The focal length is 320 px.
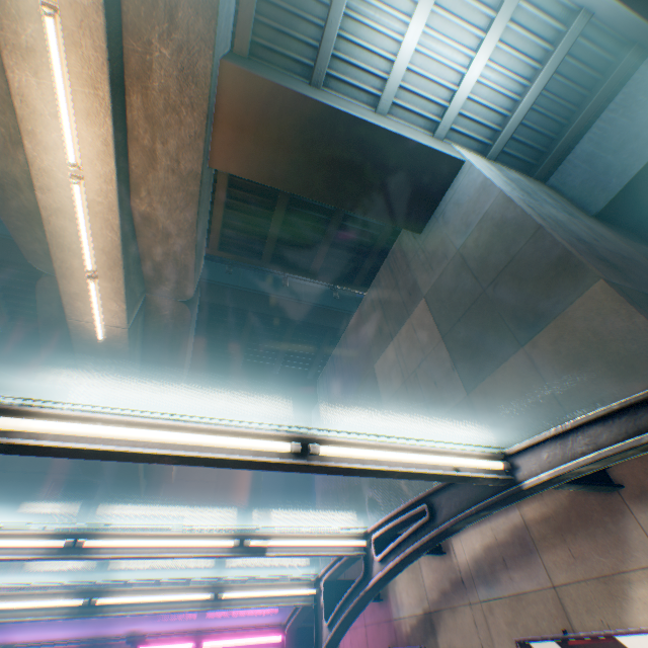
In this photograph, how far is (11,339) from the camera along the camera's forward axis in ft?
40.5

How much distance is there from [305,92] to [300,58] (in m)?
1.37

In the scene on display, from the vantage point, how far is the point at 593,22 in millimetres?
7496

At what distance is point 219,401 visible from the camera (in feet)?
48.0

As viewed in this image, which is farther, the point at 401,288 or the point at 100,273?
the point at 401,288

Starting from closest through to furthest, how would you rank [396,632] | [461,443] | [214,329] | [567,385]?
[567,385], [461,443], [396,632], [214,329]

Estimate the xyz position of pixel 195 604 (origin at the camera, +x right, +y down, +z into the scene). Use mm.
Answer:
(-2637, 5786, 6672)

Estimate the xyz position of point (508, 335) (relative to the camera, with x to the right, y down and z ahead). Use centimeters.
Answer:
(331, 21, 580)

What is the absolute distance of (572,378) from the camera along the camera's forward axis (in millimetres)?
4629

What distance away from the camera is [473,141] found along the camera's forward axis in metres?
9.20

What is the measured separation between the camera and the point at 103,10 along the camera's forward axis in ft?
15.5

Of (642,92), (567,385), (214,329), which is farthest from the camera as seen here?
(214,329)

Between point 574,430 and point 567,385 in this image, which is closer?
point 574,430

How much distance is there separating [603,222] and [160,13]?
10.8 m

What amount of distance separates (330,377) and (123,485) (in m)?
12.6

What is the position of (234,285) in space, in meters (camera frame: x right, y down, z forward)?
(-3.76, -1.63, 13.59)

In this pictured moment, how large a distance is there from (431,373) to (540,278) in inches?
123

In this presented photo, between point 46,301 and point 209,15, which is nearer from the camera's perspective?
point 209,15

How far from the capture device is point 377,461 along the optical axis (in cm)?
305

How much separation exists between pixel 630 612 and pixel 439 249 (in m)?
6.96

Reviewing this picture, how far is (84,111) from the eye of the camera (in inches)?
218

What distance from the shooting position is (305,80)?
7.88 metres

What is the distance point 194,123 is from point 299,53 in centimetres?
334
